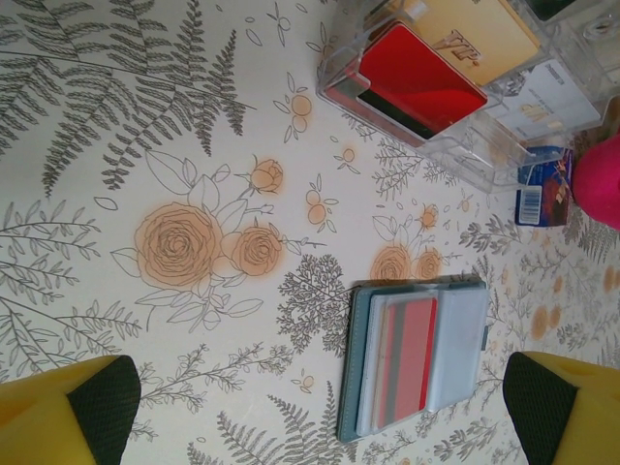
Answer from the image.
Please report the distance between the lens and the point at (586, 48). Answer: The point at (586, 48) sits about 0.23 metres away.
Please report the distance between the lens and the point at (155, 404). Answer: The point at (155, 404) sits about 0.18 metres away.
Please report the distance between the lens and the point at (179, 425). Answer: The point at (179, 425) sits about 0.18 metres away.
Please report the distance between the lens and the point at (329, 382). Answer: The point at (329, 382) sits about 0.24 metres away.
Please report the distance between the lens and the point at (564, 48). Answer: The point at (564, 48) sits about 0.22 metres away.
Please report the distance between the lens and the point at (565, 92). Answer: The point at (565, 92) sits about 0.24 metres away.
